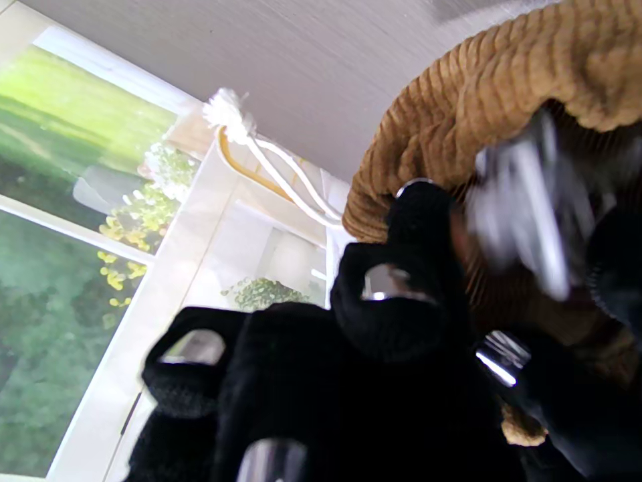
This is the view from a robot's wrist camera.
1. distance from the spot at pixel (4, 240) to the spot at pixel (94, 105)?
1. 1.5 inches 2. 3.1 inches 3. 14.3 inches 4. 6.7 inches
4.
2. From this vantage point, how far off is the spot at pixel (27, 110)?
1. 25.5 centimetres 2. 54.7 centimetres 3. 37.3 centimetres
3.
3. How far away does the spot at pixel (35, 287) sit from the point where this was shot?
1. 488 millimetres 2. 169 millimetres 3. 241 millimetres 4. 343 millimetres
4.
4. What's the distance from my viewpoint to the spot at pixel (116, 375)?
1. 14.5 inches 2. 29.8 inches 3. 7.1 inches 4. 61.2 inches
1.
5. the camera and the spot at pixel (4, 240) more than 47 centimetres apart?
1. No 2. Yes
1.
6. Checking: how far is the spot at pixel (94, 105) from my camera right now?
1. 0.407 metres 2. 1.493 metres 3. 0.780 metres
1.
